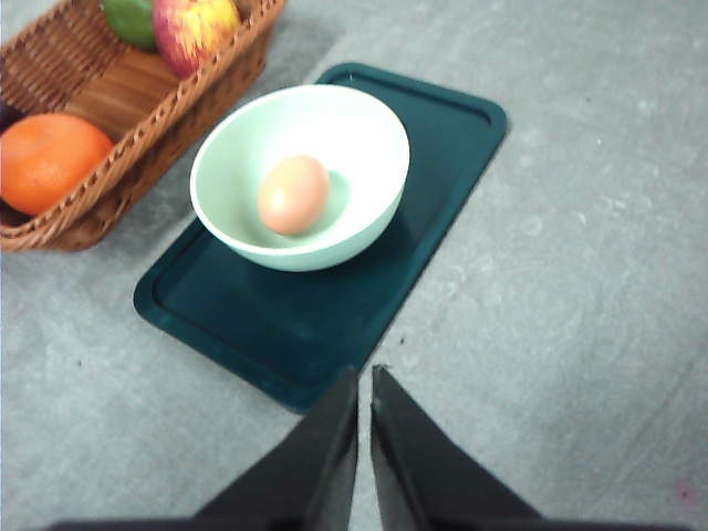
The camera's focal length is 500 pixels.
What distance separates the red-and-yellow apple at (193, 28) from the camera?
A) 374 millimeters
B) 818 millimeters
A) 374 millimeters
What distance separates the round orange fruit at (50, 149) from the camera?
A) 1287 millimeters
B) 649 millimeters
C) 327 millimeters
C) 327 millimeters
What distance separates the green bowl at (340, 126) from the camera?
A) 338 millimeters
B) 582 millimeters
A) 338 millimeters
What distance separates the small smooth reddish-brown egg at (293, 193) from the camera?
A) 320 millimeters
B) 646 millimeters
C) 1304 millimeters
A) 320 millimeters
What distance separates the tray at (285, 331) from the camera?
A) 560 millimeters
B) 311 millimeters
B) 311 millimeters
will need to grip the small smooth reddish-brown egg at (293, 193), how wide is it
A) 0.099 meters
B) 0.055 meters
B) 0.055 meters
